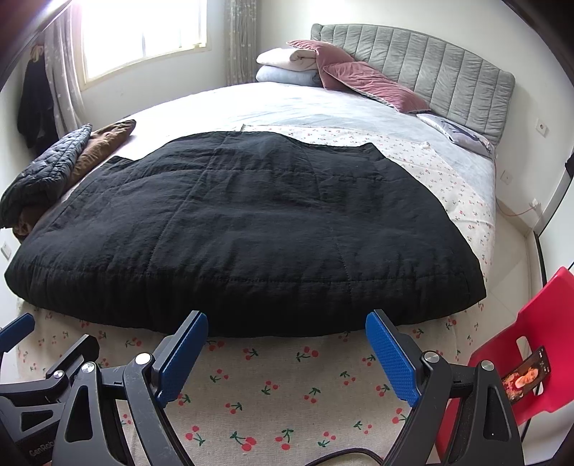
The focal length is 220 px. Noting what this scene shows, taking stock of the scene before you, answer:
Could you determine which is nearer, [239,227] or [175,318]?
[175,318]

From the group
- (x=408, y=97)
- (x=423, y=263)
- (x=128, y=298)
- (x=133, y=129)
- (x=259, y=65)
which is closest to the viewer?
(x=128, y=298)

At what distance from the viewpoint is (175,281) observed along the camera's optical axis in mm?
128

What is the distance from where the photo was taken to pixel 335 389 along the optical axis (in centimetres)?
13.7

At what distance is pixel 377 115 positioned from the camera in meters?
0.74

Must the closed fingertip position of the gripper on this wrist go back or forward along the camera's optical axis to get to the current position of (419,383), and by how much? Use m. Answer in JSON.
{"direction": "back", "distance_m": 0.073}

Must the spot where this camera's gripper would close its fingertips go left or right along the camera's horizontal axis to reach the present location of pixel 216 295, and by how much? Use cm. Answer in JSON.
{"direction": "left", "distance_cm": 4.5}

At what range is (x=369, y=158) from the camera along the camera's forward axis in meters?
0.34

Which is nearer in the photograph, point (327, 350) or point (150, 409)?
point (150, 409)

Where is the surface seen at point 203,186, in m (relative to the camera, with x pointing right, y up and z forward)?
(-0.086, 0.066, 0.209)

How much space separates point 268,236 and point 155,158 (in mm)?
242

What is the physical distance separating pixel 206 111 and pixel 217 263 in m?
0.79

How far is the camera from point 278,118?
562 millimetres

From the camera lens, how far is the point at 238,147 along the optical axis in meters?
0.28

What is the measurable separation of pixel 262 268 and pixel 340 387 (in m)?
0.10

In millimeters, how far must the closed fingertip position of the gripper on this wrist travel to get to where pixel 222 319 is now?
43

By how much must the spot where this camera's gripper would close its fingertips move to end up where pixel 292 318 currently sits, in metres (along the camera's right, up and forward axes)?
(0.002, -0.005, 0.004)

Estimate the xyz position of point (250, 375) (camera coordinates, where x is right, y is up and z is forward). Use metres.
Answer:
(-0.027, -0.090, 0.142)

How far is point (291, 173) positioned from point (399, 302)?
0.600 ft

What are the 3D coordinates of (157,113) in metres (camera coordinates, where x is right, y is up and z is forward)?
(-0.612, 0.651, 0.756)

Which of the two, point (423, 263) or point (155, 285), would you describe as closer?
point (155, 285)

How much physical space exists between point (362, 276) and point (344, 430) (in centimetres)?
11.4

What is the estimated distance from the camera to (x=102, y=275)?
122mm

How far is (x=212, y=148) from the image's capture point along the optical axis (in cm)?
26.7

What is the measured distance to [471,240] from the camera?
0.26 meters

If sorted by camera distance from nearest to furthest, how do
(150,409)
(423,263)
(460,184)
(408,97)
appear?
(150,409) → (423,263) → (460,184) → (408,97)

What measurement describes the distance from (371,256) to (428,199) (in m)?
0.14
